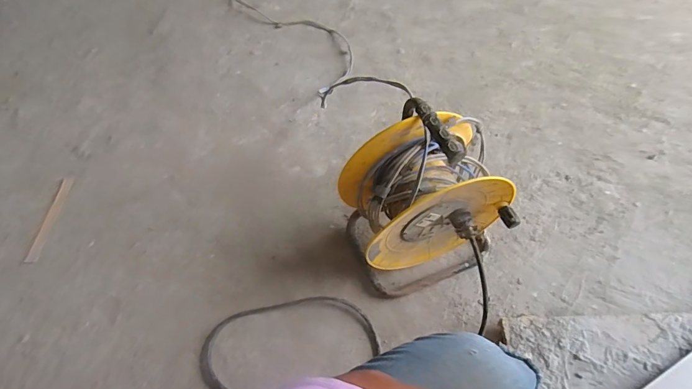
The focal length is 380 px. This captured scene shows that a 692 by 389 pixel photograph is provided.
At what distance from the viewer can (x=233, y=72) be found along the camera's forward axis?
1.227 meters

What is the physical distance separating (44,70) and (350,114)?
1.104m

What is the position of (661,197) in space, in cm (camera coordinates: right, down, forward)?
(72.0, 0.8, 85.9)

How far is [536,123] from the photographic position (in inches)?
39.68

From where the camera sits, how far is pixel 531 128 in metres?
0.996

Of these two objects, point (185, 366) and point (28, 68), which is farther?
point (28, 68)

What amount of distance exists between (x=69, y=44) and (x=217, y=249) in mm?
1157

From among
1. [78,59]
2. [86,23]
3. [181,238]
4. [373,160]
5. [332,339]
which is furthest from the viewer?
[86,23]

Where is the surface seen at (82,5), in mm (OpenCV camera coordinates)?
(-1119, -802, 1603)

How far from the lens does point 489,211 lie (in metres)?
0.695

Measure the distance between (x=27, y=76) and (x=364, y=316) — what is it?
4.675 feet

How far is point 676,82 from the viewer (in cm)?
109.0

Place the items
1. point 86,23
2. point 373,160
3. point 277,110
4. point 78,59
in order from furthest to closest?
point 86,23
point 78,59
point 277,110
point 373,160

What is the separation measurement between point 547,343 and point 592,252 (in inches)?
9.96

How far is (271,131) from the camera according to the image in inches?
41.46

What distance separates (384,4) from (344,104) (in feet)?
1.898

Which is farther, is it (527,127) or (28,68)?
(28,68)

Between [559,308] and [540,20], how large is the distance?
3.367ft

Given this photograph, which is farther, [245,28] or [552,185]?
[245,28]

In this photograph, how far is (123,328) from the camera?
750 mm

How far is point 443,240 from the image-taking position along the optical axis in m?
0.750

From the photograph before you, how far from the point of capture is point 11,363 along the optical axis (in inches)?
28.64

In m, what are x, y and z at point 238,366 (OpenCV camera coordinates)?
(-0.199, 0.319, 0.701)
